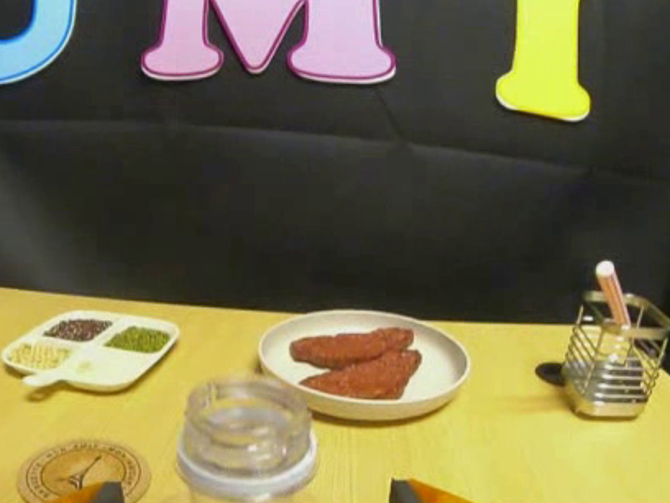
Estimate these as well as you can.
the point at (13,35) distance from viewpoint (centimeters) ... 62.0
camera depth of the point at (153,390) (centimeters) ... 41.7
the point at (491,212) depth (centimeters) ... 72.5
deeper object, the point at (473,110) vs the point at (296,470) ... point at (473,110)
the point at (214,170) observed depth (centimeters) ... 68.9
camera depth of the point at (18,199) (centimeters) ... 67.6
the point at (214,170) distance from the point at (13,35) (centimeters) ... 38.9
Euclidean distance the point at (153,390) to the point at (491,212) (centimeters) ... 51.9
